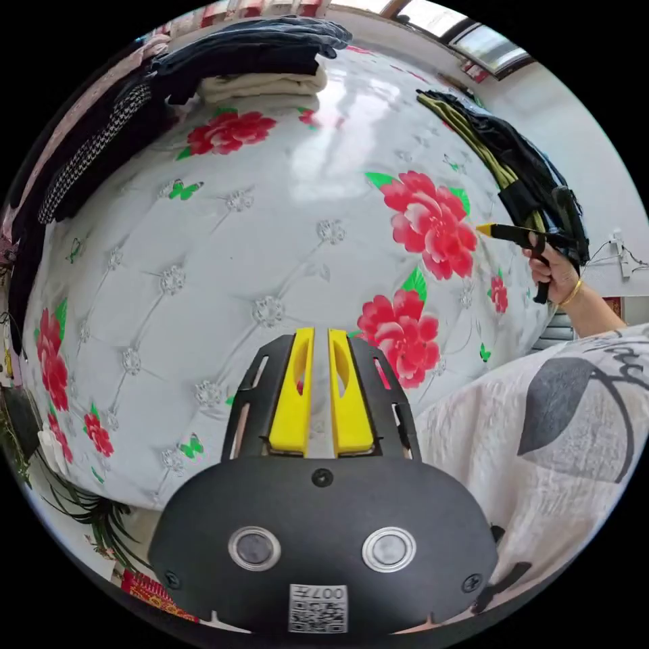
Input: Say the depth of pixel <426, 241>.
Output: 9.5 inches
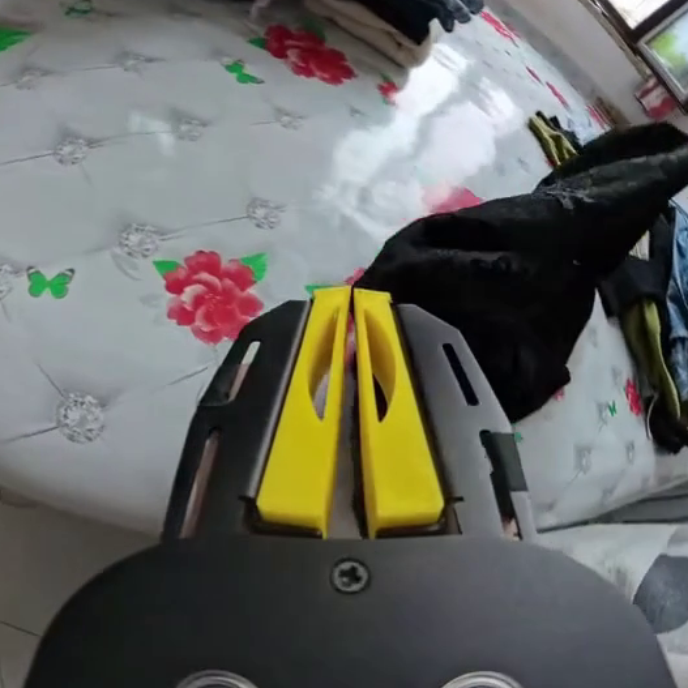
Input: Say the depth of pixel <618, 60>.
Output: 49.3 inches
